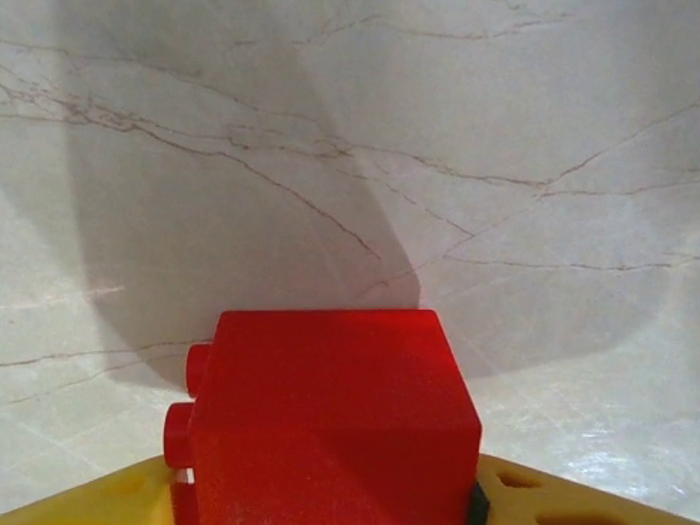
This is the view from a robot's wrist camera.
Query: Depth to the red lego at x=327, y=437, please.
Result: 2.9 inches
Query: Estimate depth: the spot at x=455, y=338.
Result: 4.2 inches
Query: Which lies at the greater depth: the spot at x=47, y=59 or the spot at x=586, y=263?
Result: the spot at x=586, y=263
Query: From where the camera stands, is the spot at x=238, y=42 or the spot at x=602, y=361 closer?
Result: the spot at x=238, y=42
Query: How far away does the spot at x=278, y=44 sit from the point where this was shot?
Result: 3.2 inches
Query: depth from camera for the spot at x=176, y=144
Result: 3.4 inches
